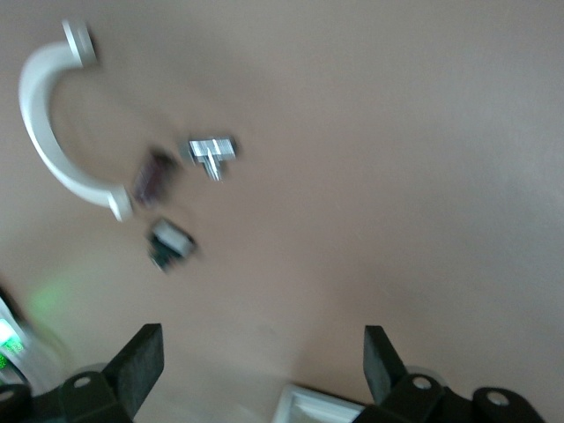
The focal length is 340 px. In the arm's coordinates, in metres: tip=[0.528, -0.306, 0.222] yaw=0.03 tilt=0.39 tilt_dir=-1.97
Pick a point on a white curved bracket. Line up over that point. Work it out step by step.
White curved bracket: at (54, 59)
Where the gripper would land: (310, 183)
Gap right in the image ≈ -0.254 m
Gap up in the image ≈ 0.127 m
Image right, in the arm's axes = (cos(yaw), sin(yaw)) = (cos(0.03), sin(0.03)) = (1.000, 0.030)
Image up, in the arm's axes = (-sin(yaw), cos(yaw)) = (-0.030, 1.000)
Move = gap right · image right + gap up · image up = -0.254 · (1.000, 0.030) + 0.127 · (-0.030, 1.000) = (-0.258, 0.119) m
Goal = tip + move = (0.528, -0.306) + (-0.258, 0.119) = (0.270, -0.187) m
Distance to move = √((-0.258)² + 0.119²) = 0.284 m
Lined up already (within 0.02 m)? 0.284 ≥ 0.02, so no
